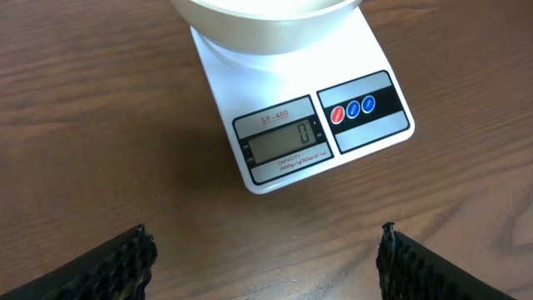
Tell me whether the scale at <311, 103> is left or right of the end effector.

right

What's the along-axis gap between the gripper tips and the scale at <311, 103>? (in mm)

145 mm

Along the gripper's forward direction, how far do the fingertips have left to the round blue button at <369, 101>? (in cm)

15.1 cm

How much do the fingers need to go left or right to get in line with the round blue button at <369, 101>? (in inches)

right by 3.3 in

